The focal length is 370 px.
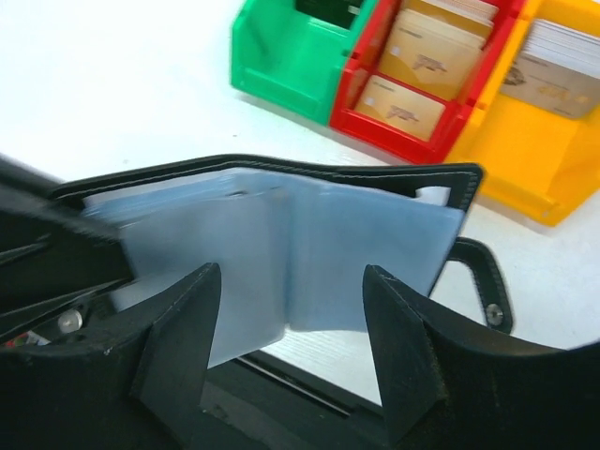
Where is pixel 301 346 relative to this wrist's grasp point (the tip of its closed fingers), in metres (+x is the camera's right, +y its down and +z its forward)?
(0.006, 0.115, 0.252)

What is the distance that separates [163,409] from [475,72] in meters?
0.366

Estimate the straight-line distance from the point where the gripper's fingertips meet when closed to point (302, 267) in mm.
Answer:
5

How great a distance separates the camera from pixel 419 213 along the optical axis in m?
0.132

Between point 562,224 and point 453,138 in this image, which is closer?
point 453,138

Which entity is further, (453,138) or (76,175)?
(76,175)

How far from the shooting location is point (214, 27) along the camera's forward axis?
1.486 feet

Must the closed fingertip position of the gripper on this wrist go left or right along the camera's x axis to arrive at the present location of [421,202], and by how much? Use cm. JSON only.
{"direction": "right", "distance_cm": 4.7}

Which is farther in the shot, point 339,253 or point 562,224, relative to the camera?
point 562,224

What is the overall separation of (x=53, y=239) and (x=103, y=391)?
7.3 centimetres

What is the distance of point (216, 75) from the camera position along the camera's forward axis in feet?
1.460

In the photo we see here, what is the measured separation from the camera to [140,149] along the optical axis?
1.478 ft

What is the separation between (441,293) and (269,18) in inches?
13.67

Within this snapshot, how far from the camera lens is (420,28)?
1.216 ft

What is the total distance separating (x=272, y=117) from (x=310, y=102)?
0.066 m

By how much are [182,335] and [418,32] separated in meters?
0.386

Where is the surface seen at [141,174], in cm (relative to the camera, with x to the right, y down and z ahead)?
(-5.2, -1.6, 12.3)

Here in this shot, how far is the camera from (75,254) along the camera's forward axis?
4.63 inches

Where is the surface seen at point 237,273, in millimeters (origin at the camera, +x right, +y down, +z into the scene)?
(-24, 20, 146)

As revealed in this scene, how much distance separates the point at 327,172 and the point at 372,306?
0.050m

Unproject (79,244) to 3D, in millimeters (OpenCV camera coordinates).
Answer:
(-70, 7, 117)

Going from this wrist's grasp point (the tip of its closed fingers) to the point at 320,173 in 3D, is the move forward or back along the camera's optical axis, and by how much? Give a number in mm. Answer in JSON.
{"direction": "back", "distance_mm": 18}

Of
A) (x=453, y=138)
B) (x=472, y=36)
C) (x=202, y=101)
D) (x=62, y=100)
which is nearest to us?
(x=453, y=138)

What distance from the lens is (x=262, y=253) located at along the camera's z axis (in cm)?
14.5

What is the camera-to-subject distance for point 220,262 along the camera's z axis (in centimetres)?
14.1

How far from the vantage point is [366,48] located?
339mm

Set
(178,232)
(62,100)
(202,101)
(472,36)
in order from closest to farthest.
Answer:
1. (178,232)
2. (472,36)
3. (202,101)
4. (62,100)
